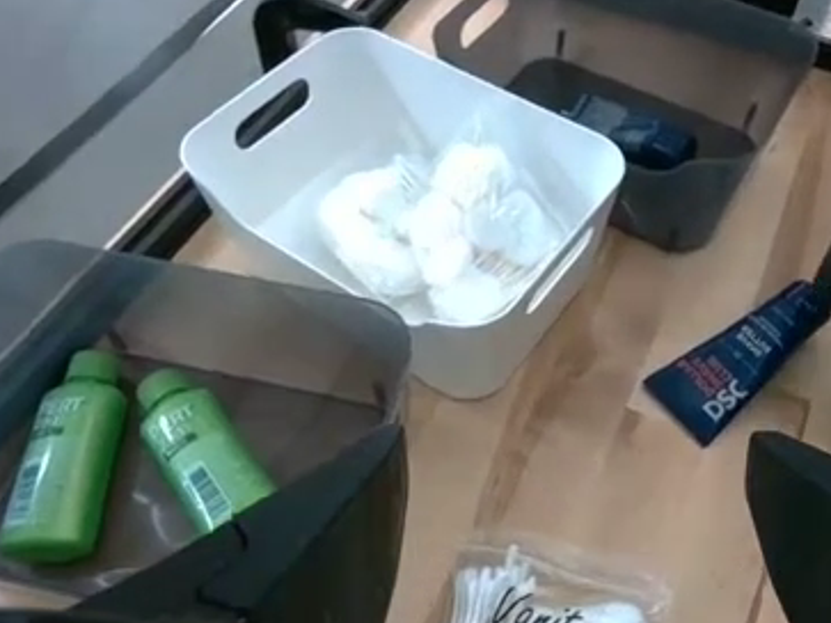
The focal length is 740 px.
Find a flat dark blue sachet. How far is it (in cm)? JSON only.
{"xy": [740, 356], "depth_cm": 38.0}
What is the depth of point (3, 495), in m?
0.34
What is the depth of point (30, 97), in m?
1.71
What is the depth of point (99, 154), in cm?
161.1
